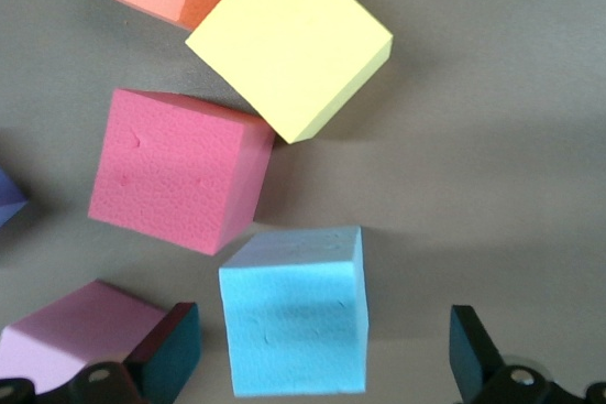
Which way is the light blue block at (295, 312) from the gripper, left or right?
left
